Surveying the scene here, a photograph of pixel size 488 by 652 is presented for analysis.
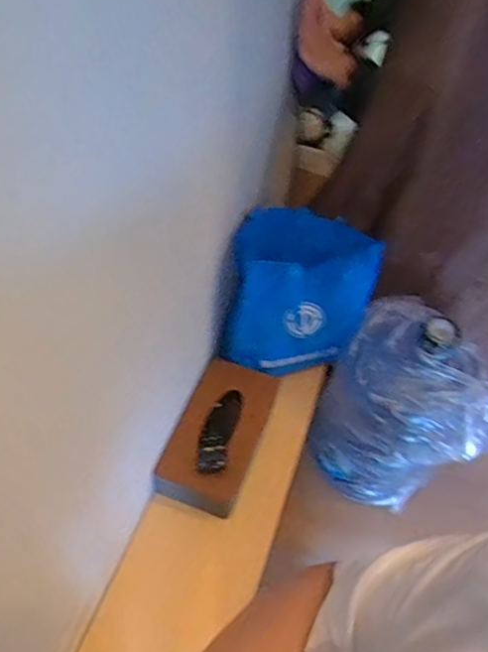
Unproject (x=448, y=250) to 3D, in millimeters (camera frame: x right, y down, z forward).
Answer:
(415, -153, 1124)

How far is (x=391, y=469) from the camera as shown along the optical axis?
0.990 meters

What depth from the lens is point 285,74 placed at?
36.26 inches

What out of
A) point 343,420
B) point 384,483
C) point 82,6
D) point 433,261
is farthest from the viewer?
point 433,261

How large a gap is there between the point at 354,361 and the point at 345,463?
253 mm

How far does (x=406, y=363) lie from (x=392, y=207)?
40.1 cm

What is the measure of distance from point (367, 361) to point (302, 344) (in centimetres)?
12.4

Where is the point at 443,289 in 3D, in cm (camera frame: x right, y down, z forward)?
(44.3, -8.1, 122.9)

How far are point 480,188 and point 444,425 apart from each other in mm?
408

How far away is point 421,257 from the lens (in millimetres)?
1189

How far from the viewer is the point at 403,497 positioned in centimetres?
111.1

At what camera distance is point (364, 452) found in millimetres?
981

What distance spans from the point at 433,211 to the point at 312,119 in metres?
0.344

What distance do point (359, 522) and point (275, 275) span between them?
0.558 meters

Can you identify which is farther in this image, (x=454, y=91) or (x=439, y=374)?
(x=439, y=374)

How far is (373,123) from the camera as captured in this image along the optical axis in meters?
0.936

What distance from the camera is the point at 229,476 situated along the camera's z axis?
0.847 m

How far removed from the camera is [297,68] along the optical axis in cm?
96.7

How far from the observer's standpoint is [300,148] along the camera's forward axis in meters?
1.214

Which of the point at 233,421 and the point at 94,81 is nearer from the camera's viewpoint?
the point at 94,81

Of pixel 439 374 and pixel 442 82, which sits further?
pixel 439 374

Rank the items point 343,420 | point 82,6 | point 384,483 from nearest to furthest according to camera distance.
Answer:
point 82,6
point 343,420
point 384,483

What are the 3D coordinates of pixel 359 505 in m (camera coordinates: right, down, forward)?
(0.235, 0.366, 1.123)
